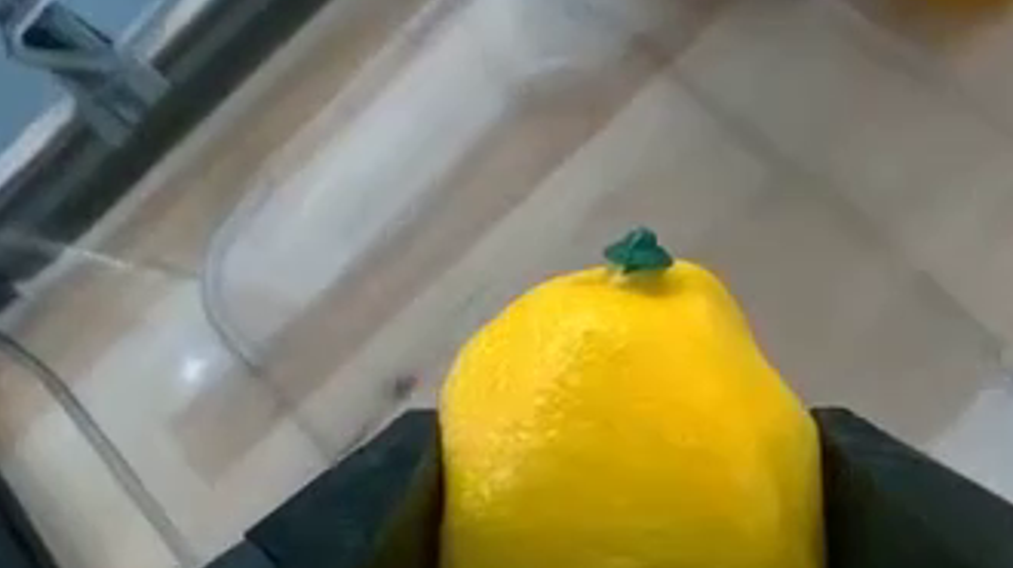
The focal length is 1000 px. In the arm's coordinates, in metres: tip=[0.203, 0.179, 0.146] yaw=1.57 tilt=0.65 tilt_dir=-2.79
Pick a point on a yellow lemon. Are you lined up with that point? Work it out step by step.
Yellow lemon: at (633, 544)
Going straight down, the gripper lands at: (632, 464)
Error right in the picture ≈ 0.003 m
Error up in the picture ≈ -0.009 m
Picture right, in the arm's axes = (cos(yaw), sin(yaw)) = (cos(1.57), sin(1.57)) = (0.001, 1.000)
Picture up, in the arm's axes = (-sin(yaw), cos(yaw)) = (-1.000, 0.001)
Move = error right × picture right + error up × picture up = 0.003 × (0.001, 1.000) + (-0.009) × (-1.000, 0.001) = (0.009, 0.003) m
Target = tip + move = (0.203, 0.179) + (0.009, 0.003) = (0.212, 0.182) m
Distance to move = √(0.009² + 0.003²) = 0.009 m
Lined up (within 0.02 m)? 0.009 < 0.02, so yes
